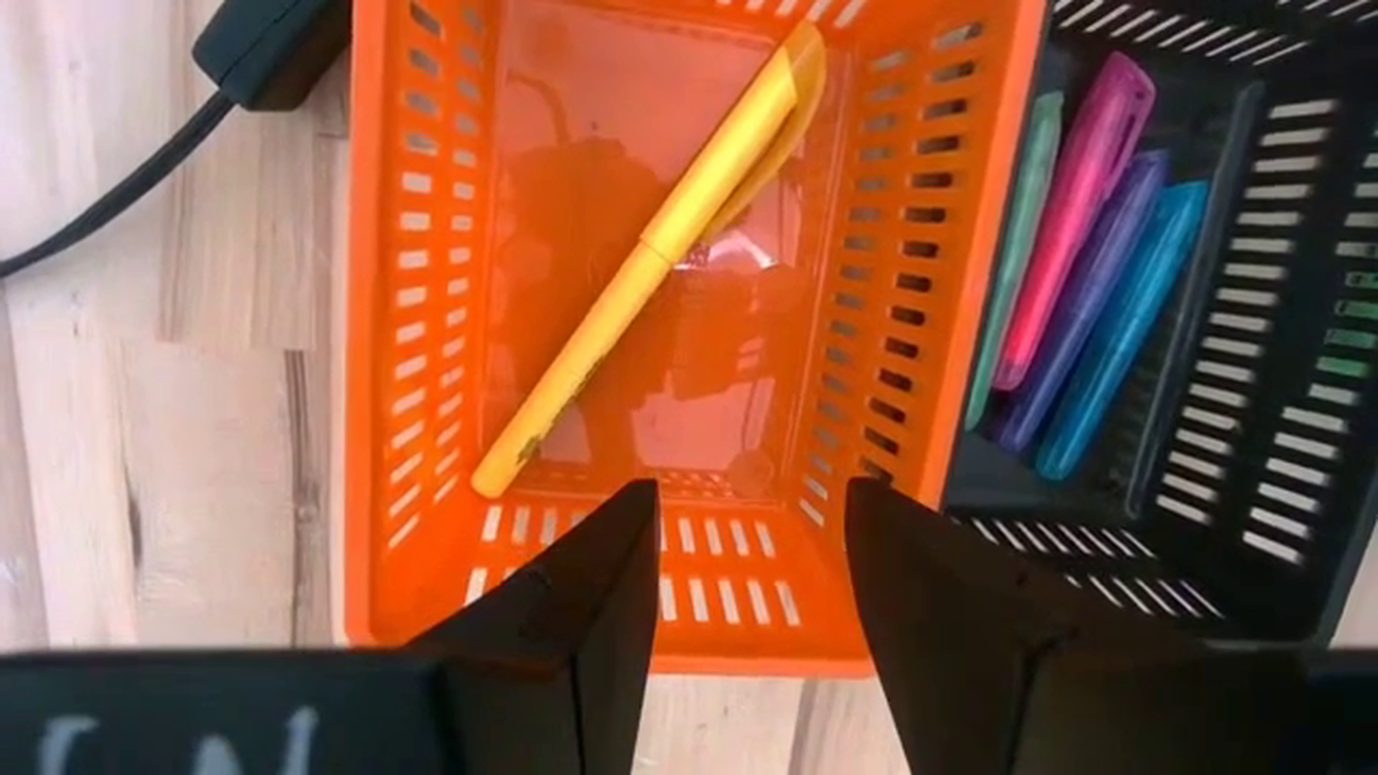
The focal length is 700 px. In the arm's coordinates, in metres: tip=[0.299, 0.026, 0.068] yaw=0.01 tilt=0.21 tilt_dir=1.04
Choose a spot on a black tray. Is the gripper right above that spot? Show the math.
Black tray: at (1271, 323)
Spot straight below the gripper: (700, 416)
Offset right in the picture ≈ 0.149 m
Offset up in the picture ≈ 0.025 m
Picture right, in the arm's axes = (cos(yaw), sin(yaw)) = (cos(0.01), sin(0.01)) = (1.000, 0.010)
Picture up, in the arm's axes = (-sin(yaw), cos(yaw)) = (-0.010, 1.000)
Move = offset right × picture right + offset up × picture up = 0.149 × (1.000, 0.010) + 0.025 × (-0.010, 1.000) = (0.149, 0.026) m
New position = tip + move = (0.299, 0.026) + (0.149, 0.026) = (0.448, 0.052) m
Length of the move = √(0.149² + 0.026²) = 0.151 m
Lined up (within 0.02 m)? 0.151 ≥ 0.02, so no
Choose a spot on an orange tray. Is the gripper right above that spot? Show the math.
Orange tray: at (410, 343)
Spot straight below the gripper: (700, 416)
Offset right in the picture ≈ -0.061 m
Offset up in the picture ≈ 0.026 m
Picture right, in the arm's axes = (cos(yaw), sin(yaw)) = (cos(0.01), sin(0.01)) = (1.000, 0.010)
Picture up, in the arm's axes = (-sin(yaw), cos(yaw)) = (-0.010, 1.000)
Move = offset right × picture right + offset up × picture up = -0.061 × (1.000, 0.010) + 0.026 × (-0.010, 1.000) = (-0.061, 0.025) m
New position = tip + move = (0.299, 0.026) + (-0.061, 0.025) = (0.238, 0.051) m
Length of the move = √((-0.061)² + 0.025²) = 0.066 m
Lined up (within 0.02 m)? 0.066 ≥ 0.02, so no
